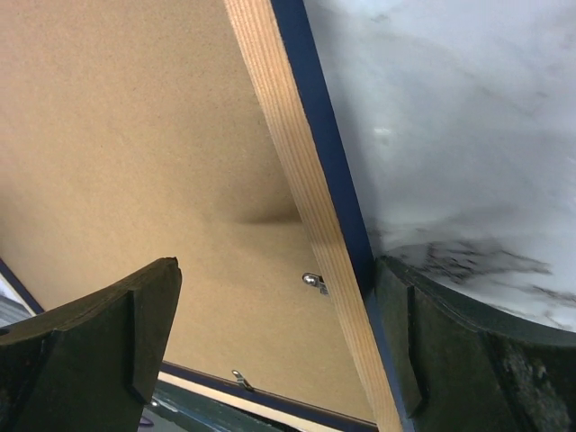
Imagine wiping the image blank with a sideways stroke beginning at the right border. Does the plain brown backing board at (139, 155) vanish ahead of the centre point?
No
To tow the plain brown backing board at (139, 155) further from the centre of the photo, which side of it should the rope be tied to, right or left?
Left
